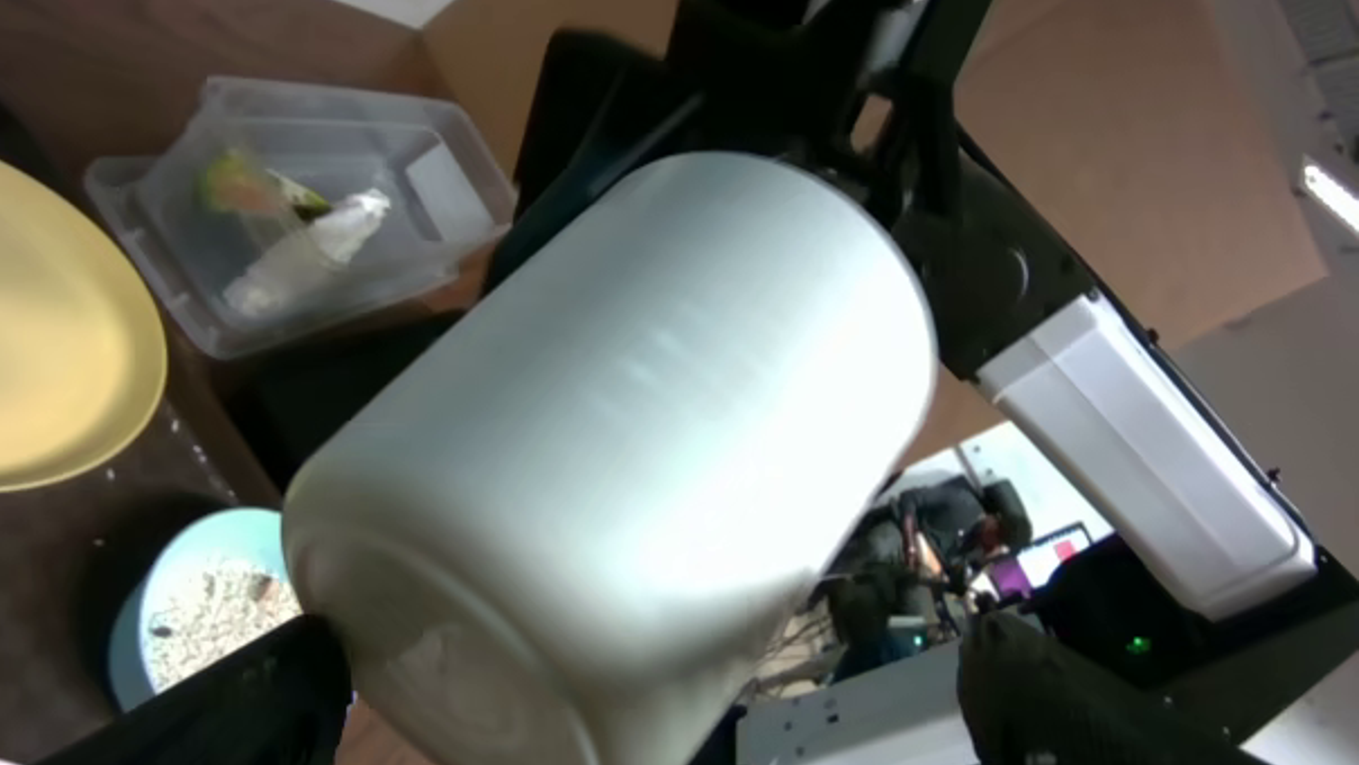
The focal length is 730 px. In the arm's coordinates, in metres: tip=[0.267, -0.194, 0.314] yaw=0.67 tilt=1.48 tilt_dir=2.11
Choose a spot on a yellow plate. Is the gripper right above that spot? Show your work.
Yellow plate: pixel (41, 334)
Where the gripper would land: (637, 652)
Offset right in the picture ≈ -0.088 m
Offset up in the picture ≈ 0.252 m
Picture right, in the arm's axes = (cos(yaw), sin(yaw)) = (cos(0.67), sin(0.67)) = (0.784, 0.621)
Picture up, in the arm's axes = (-sin(yaw), cos(yaw)) = (-0.621, 0.784)
Move = offset right × picture right + offset up × picture up = -0.088 × (0.784, 0.621) + 0.252 × (-0.621, 0.784) = (-0.225, 0.143) m
Target = tip + move = (0.267, -0.194) + (-0.225, 0.143) = (0.042, -0.051) m
Length of the move = √((-0.225)² + 0.143²) = 0.267 m
Lined up (within 0.02 m)? 0.267 ≥ 0.02, so no
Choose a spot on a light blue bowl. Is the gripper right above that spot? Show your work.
Light blue bowl: pixel (237, 536)
Where the gripper would land: (637, 652)
Offset right in the picture ≈ 0.041 m, after correcting for the viewing angle (in raw pixels, the point is left of the landing spot)
Offset up in the picture ≈ 0.209 m
Picture right, in the arm's axes = (cos(yaw), sin(yaw)) = (cos(0.67), sin(0.67)) = (0.784, 0.621)
Picture up, in the arm's axes = (-sin(yaw), cos(yaw)) = (-0.621, 0.784)
Move = offset right × picture right + offset up × picture up = 0.041 × (0.784, 0.621) + 0.209 × (-0.621, 0.784) = (-0.098, 0.189) m
Target = tip + move = (0.267, -0.194) + (-0.098, 0.189) = (0.169, -0.005) m
Length of the move = √((-0.098)² + 0.189²) = 0.213 m
Lined up (within 0.02 m)? 0.213 ≥ 0.02, so no
